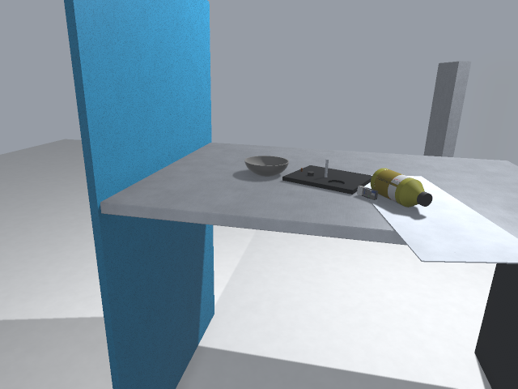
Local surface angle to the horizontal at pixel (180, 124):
90°
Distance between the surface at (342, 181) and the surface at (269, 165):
20.4 cm
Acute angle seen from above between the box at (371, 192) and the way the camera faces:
36°
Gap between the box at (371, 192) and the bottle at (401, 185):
0.7 cm
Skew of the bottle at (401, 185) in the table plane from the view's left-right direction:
70°
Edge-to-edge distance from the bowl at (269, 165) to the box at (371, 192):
22.4 cm
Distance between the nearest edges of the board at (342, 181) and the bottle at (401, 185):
3.5 cm
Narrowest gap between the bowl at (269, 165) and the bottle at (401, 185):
24.6 cm
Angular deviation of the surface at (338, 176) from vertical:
89°
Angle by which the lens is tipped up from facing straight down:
72°
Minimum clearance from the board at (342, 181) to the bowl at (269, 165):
2.0 cm
